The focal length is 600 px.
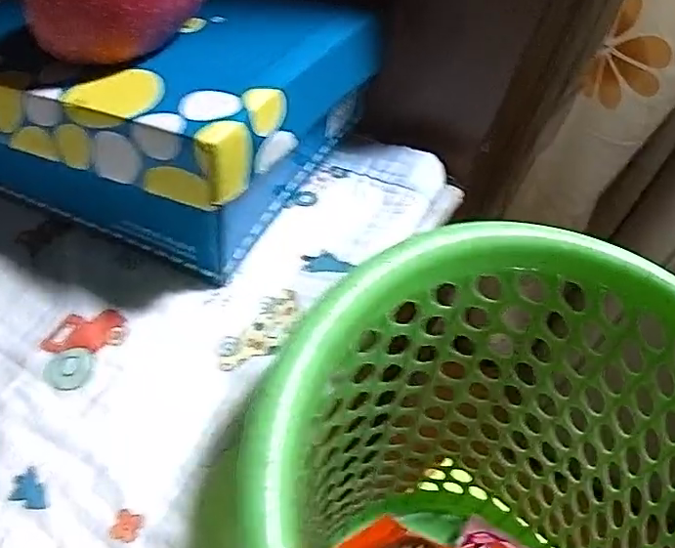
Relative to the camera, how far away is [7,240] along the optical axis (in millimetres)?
289

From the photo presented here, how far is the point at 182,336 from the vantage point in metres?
0.26

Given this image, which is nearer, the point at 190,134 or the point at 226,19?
the point at 190,134

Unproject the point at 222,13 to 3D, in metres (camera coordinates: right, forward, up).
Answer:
(-0.063, 0.289, 0.137)

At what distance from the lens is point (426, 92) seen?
0.34 metres

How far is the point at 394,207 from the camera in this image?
0.32 meters

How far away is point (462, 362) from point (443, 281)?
73 millimetres

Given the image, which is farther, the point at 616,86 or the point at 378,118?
the point at 616,86

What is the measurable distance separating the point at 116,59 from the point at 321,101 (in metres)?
0.10

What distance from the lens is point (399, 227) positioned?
0.31m

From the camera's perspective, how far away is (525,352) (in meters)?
0.30

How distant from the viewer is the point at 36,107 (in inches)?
9.25

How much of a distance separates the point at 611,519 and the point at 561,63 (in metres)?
0.28

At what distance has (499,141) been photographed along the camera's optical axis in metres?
0.35

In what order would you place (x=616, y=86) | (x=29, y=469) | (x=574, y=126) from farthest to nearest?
(x=574, y=126) > (x=616, y=86) > (x=29, y=469)

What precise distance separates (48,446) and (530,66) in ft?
0.98

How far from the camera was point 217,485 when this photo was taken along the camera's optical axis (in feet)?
0.69

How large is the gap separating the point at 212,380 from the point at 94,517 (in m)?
0.07

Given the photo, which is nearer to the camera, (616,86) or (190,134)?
(190,134)

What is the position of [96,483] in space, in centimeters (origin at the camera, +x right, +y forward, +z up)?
(-9.5, 20.7, -7.3)

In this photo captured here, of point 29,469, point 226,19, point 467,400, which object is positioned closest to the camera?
point 29,469

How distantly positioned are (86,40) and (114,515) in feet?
0.61

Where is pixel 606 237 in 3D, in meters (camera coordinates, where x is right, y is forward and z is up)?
(0.402, 0.853, 0.067)
